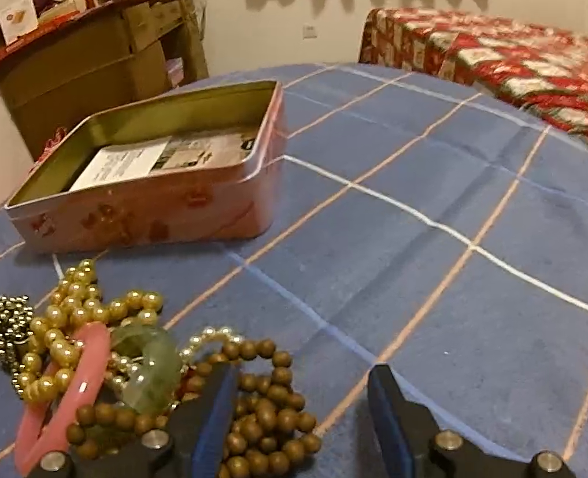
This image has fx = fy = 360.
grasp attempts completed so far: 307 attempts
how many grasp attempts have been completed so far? 307 attempts
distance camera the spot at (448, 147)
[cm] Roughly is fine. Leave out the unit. 26
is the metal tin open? yes, it's open
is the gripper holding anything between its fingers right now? no, nothing between them
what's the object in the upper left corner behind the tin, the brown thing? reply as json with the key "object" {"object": "cardboard box"}
